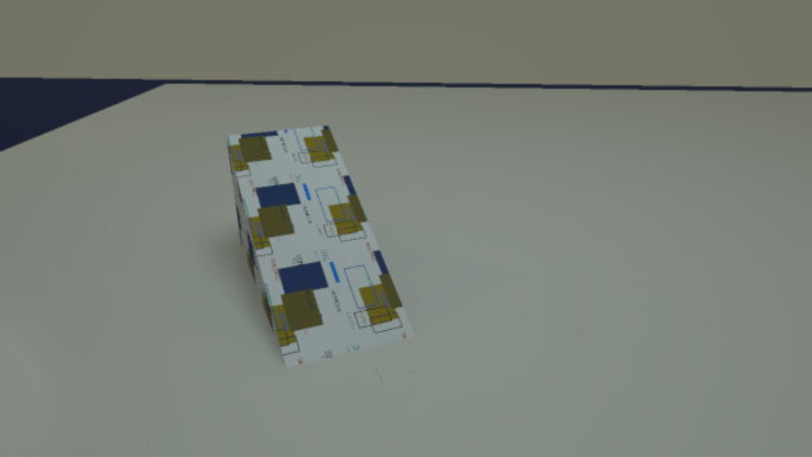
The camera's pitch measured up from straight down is 65 deg.
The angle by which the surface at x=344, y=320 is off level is 27 deg.
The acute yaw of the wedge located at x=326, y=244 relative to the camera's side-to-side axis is 67 deg.
